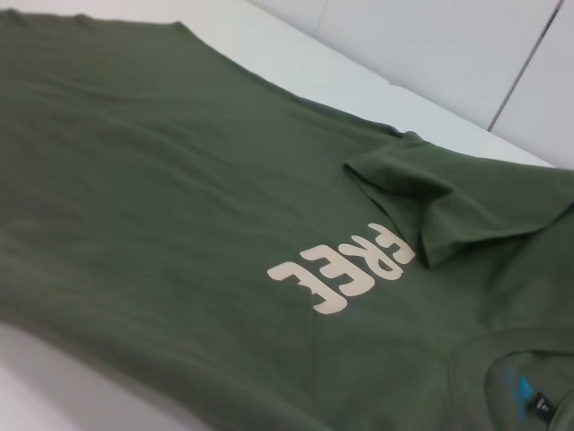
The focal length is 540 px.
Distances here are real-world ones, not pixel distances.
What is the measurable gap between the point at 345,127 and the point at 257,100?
0.359 ft

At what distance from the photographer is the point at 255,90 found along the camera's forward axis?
26.80 inches

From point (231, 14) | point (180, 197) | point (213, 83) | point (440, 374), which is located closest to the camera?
point (440, 374)

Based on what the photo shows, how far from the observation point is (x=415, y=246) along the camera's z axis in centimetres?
45.9

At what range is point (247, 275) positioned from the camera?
35.4cm

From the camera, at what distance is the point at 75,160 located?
40.7cm

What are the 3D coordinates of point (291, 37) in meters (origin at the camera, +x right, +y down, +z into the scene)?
(0.020, -0.330, 0.996)

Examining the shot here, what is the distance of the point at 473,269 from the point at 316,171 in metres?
0.169

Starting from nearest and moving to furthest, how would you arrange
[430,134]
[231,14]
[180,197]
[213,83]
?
[180,197] < [213,83] < [430,134] < [231,14]

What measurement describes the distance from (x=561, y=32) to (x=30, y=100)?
29.08 inches

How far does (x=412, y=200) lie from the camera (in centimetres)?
51.3

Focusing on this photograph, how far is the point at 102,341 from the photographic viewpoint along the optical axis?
268mm

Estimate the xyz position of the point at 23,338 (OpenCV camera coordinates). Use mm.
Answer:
(-122, 57, 262)

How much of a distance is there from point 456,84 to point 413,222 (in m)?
0.522

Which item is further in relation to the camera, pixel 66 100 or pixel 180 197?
pixel 66 100

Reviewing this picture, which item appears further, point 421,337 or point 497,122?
point 497,122

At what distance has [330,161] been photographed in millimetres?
557

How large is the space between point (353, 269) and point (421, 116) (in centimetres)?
50.7

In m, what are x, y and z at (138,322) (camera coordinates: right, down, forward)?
(-0.074, 0.054, 0.287)

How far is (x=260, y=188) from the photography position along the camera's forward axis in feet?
1.516

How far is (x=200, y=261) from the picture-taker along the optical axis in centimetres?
35.0

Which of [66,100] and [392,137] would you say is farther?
[392,137]

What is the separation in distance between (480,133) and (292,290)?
0.634 meters
